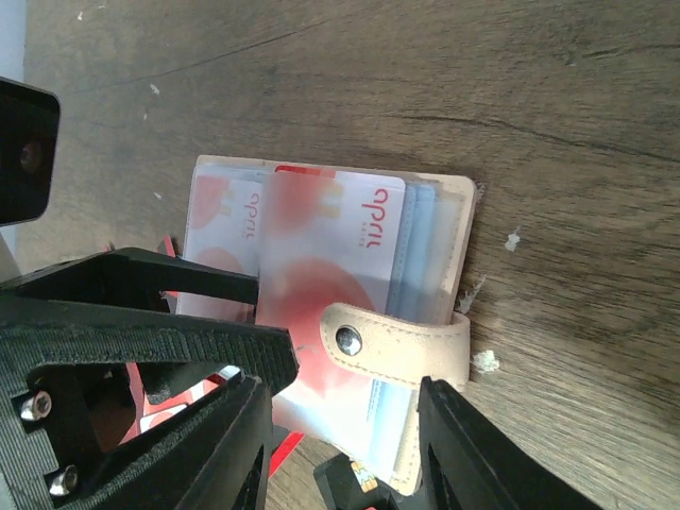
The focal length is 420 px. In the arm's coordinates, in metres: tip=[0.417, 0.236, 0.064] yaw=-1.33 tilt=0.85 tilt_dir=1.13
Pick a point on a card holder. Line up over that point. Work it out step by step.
Card holder: at (402, 351)
Where the gripper would land: (409, 382)
Offset right in the picture ≈ -0.003 m
Offset up in the picture ≈ 0.008 m
Picture right, in the arm's axes = (cos(yaw), sin(yaw)) = (cos(-1.33), sin(-1.33)) = (0.238, -0.971)
Picture up, in the arm's axes = (-sin(yaw), cos(yaw)) = (0.971, 0.238)
Move = offset right × picture right + offset up × picture up = -0.003 × (0.238, -0.971) + 0.008 × (0.971, 0.238) = (0.007, 0.005) m
Target = tip + move = (0.417, 0.236) + (0.007, 0.005) = (0.424, 0.241) m
Length of the move = √(0.007² + 0.005²) = 0.009 m
Already lined up (within 0.02 m)? 0.009 < 0.02, so yes
